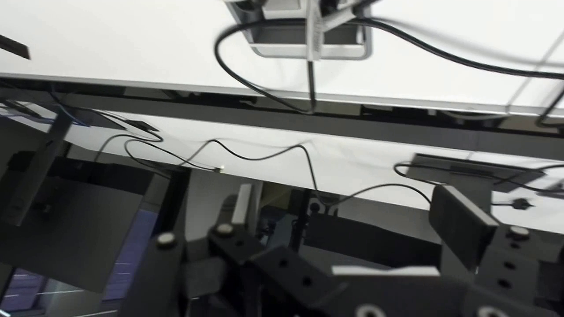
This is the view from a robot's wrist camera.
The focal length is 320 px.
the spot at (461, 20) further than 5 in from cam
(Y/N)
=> Y
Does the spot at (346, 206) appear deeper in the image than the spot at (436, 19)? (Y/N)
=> Y
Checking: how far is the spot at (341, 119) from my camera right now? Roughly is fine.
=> It's about 27 in away.
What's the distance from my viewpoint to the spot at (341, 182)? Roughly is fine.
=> 42 in from the camera.
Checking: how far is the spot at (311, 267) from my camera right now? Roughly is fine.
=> 4 in, roughly.
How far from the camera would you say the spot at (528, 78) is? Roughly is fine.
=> 14 in or so.
